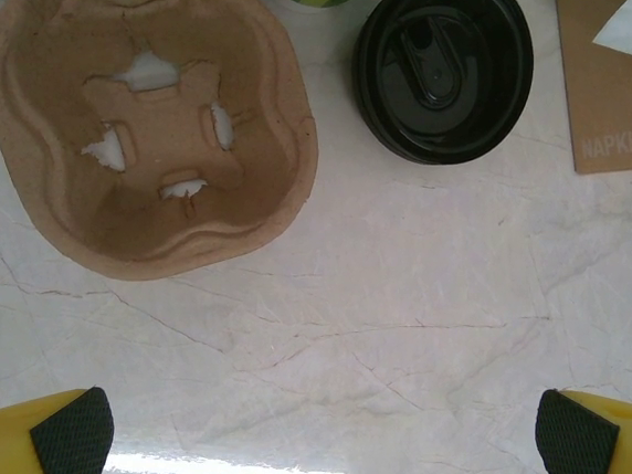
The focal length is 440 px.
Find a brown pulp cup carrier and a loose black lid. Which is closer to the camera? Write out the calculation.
Brown pulp cup carrier: at (151, 128), depth ≈ 19.3 cm
Loose black lid: at (443, 73), depth ≈ 22.1 cm
Depths: 19.3 < 22.1
Answer: brown pulp cup carrier
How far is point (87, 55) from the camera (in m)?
0.16
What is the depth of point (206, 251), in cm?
16.6
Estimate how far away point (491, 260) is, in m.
0.27
